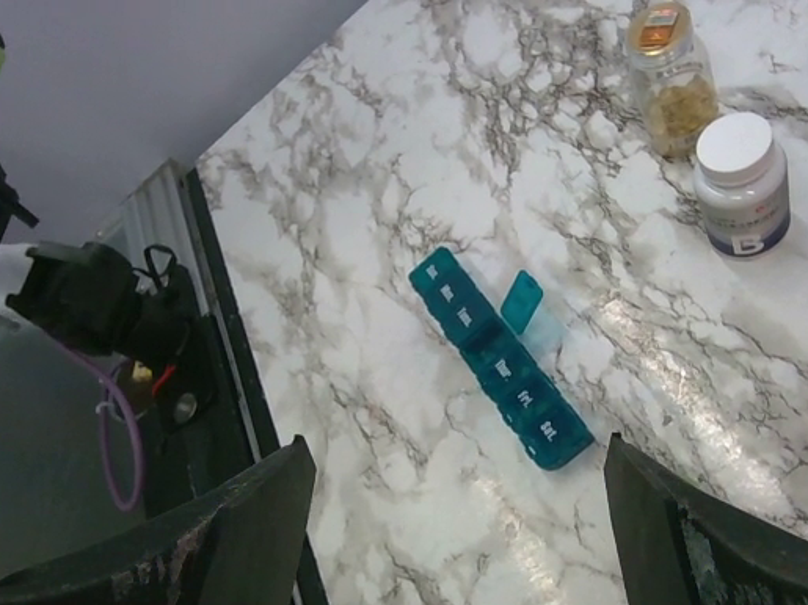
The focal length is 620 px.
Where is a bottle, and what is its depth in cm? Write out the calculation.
Pixel: (741, 171)
Edge pixels: (695, 188), (786, 182)
Size in the image = sqrt((786 - 695)**2 + (188 - 182)**2) = 91 px
Real size ~ 4.8 cm
Distance = focal length * real size / size in the image = 620 * 4.8 / 91 = 32.7 cm
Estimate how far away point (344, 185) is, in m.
0.60
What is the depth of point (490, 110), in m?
0.55
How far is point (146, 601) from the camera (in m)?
0.08
